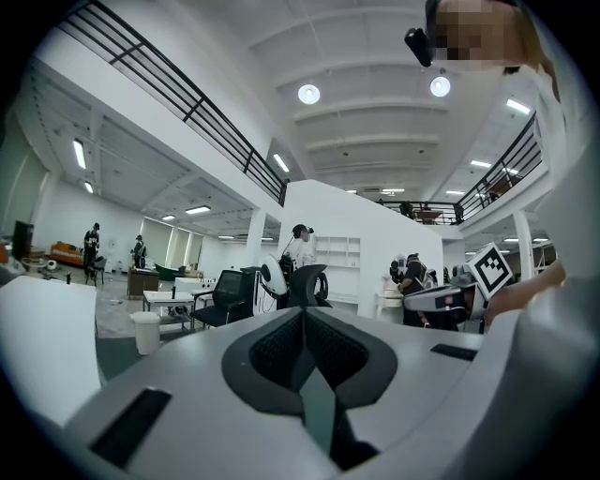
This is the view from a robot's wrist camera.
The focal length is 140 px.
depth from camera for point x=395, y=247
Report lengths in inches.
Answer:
105.0 in
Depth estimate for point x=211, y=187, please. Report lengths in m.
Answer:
2.624 m
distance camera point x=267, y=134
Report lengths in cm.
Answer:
341.7 cm
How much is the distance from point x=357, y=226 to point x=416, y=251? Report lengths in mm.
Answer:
1412 mm
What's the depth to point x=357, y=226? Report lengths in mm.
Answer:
3030 mm
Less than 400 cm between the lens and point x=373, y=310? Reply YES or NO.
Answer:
YES
